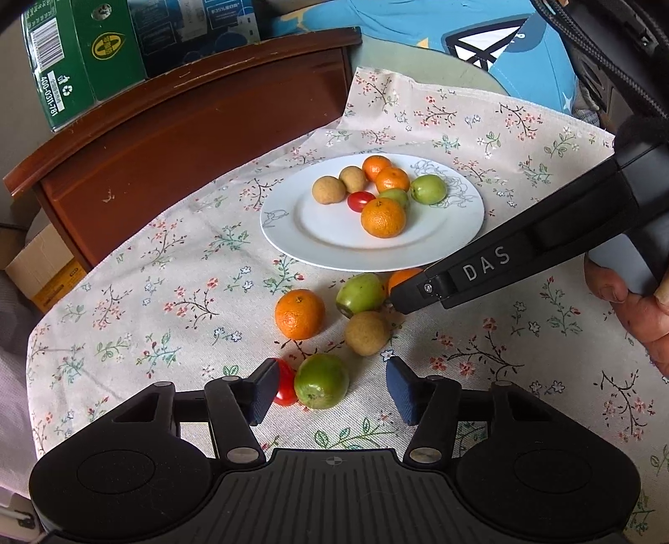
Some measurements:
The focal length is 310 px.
How far is the cherry tomato located at <287, 387> from me, looking through this camera, in cm? A rough figure will do. Number only.
17
Which lies at the greater depth: the tangerine located at <299, 314> or the dark wooden cabinet located at <188, 138>?
dark wooden cabinet
Compare the depth of the white plate located at <326, 239> and the green fruit located at <361, 294>; which is closer to the camera?
green fruit
What depth would a depth sensor at the camera report for the brown fruit located at <367, 333>, in cm? A rough figure will do. Number only.
18
Tell me if the spot at pixel <524, 479> is beyond 3 centimetres from the camera. Answer yes or no.
Yes.
Estimate how far from the lens the spot at pixel <378, 177> is. (Unit: cm) A rough figure will do. Number only.
28
Find the distance between the cherry tomato located at <287, 387> and the spot at pixel <103, 344>. (Unit: cm) A rough figure will do. Number only.
19
